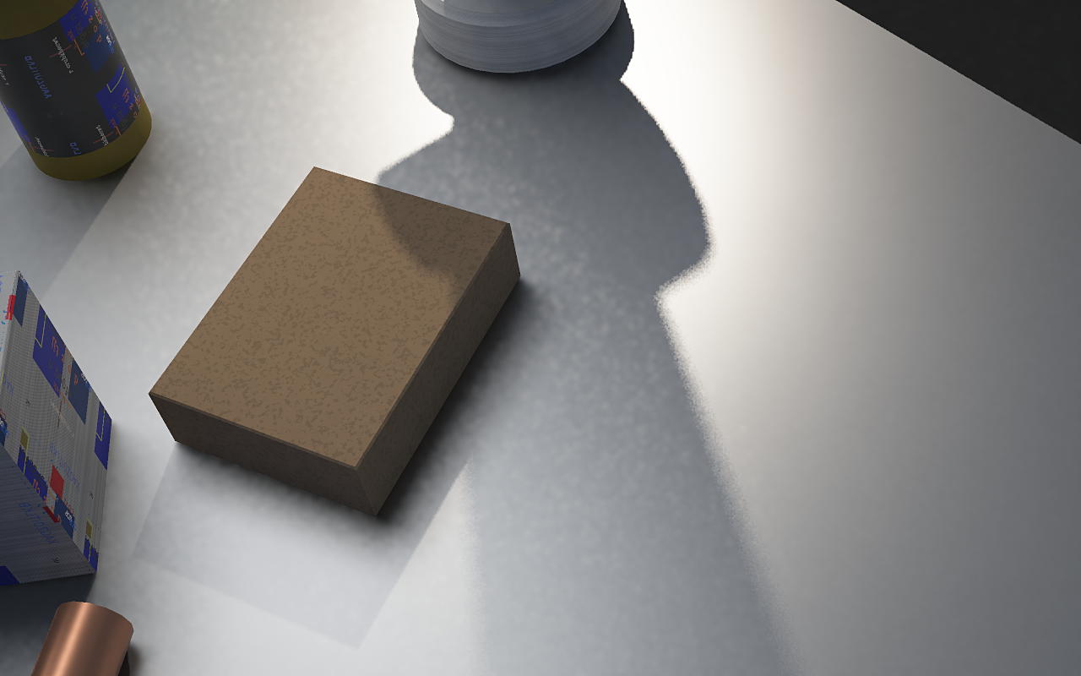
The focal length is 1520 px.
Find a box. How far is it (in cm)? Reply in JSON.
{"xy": [339, 338], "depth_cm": 56.0}
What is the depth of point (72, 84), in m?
0.63
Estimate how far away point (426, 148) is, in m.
0.66
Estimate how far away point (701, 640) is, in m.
0.51
